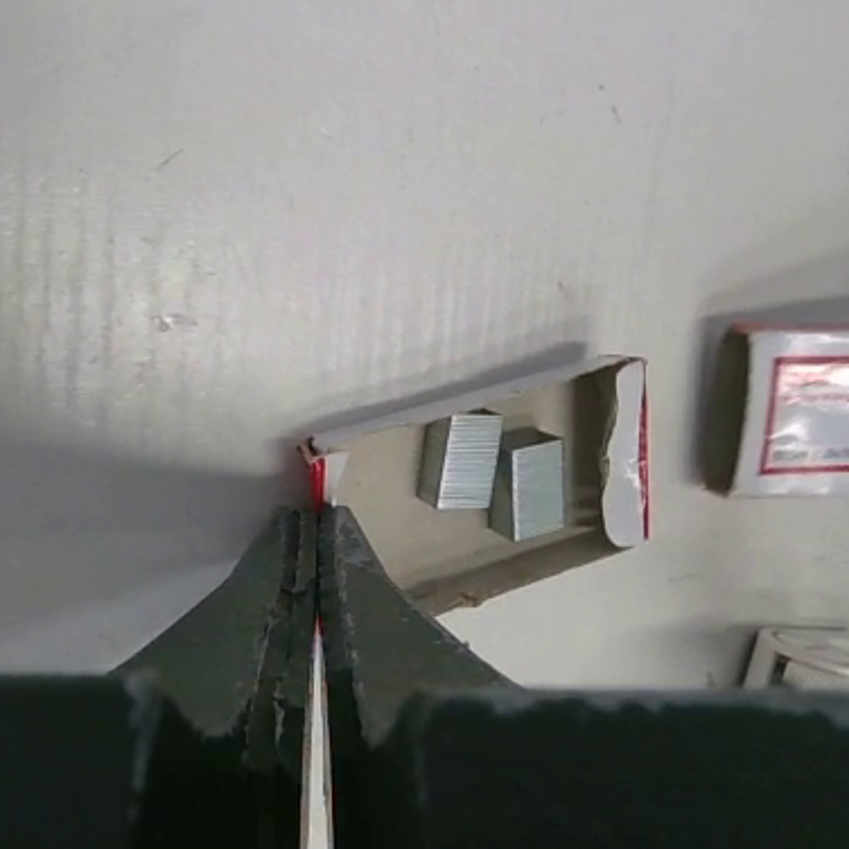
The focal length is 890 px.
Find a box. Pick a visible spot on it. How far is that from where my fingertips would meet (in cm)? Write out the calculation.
Where the fingertips would meet: at (315, 525), depth ≈ 14.9 cm
Box: at (441, 556), depth ≈ 16.8 cm
Ahead = object depth − fingertip depth = 16.8 − 14.9 = 1.9 cm
Right of the fingertips ≈ 2.4 cm
Down from the fingertips ≈ 0.8 cm
Total distance = √(ahead² + right² + down²) = √(1.9² + 2.4² + 0.8²) = 3.2 cm
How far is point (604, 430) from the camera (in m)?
0.17
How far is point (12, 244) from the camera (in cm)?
12.1
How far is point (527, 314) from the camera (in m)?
0.17
